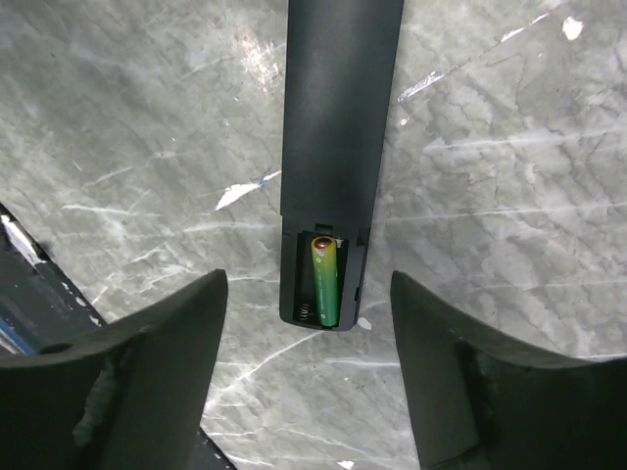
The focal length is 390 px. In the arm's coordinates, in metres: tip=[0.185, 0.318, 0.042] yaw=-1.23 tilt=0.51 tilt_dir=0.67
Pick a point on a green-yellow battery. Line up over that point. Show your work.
Green-yellow battery: at (323, 245)
Going straight down, the gripper lands at: (314, 263)
Error right in the picture: about 0.004 m
Error up in the picture: about 0.008 m
Picture right, in the arm's axes = (cos(yaw), sin(yaw)) = (cos(-1.23), sin(-1.23)) = (0.334, -0.942)
Picture up, in the arm's axes = (-sin(yaw), cos(yaw)) = (0.942, 0.334)
Move = error right * picture right + error up * picture up = 0.004 * (0.334, -0.942) + 0.008 * (0.942, 0.334) = (0.009, -0.001) m
Goal = tip + move = (0.185, 0.318) + (0.009, -0.001) = (0.194, 0.317) m
Distance to move = sqrt(0.009^2 + (-0.001)^2) = 0.009 m
Already lined up (within 0.02 m)? 0.009 < 0.02, so yes
